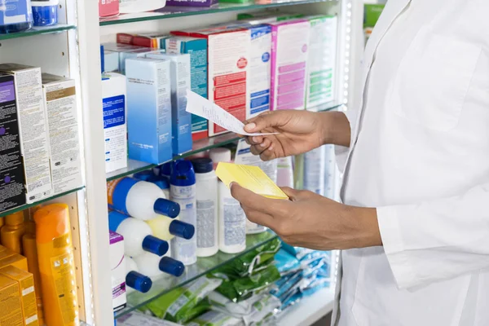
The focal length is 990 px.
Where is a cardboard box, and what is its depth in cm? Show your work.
Position in the image: (63, 133)
Edge pixels: (57, 76), (67, 191)
Span in the image = sqrt((67 - 57)**2 + (191 - 76)**2) = 115 px
Real span ~ 16.5 cm
Depth = focal length * real span / span in the image = 990 * 16.5 / 115 = 142.0 cm
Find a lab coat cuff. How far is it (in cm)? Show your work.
Position in the image: (395, 247)
Edge pixels: (384, 207), (407, 287)
Span in the image = sqrt((407 - 384)**2 + (287 - 207)**2) = 83 px
Real span ~ 11.4 cm
Depth = focal length * real span / span in the image = 990 * 11.4 / 83 = 136.0 cm
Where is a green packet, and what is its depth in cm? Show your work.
Position in the image: (184, 301)
Edge pixels: (153, 314), (221, 283)
Span in the image = sqrt((221 - 153)**2 + (314 - 283)**2) = 75 px
Real span ~ 14.1 cm
Depth = focal length * real span / span in the image = 990 * 14.1 / 75 = 186.1 cm
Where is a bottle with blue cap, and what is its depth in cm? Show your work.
Position in the image: (186, 209)
Edge pixels: (182, 160), (186, 264)
Span in the image = sqrt((186 - 182)**2 + (264 - 160)**2) = 104 px
Real span ~ 18.7 cm
Depth = focal length * real span / span in the image = 990 * 18.7 / 104 = 178.0 cm
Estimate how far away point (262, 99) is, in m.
1.861
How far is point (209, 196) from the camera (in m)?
1.829
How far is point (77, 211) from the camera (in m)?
1.478
